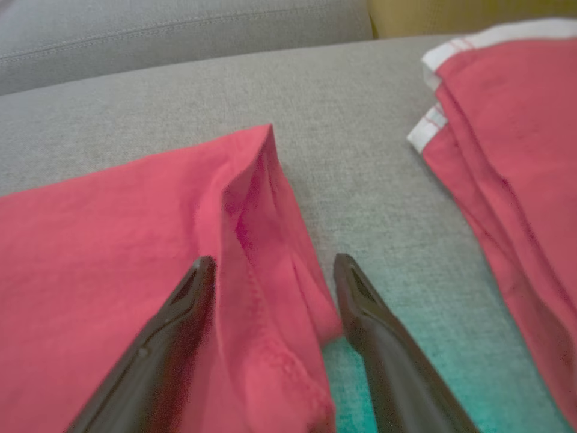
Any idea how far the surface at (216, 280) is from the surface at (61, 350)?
4.9 cm
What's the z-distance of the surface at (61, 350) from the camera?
7.8 cm
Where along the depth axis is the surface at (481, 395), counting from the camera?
8.2 cm
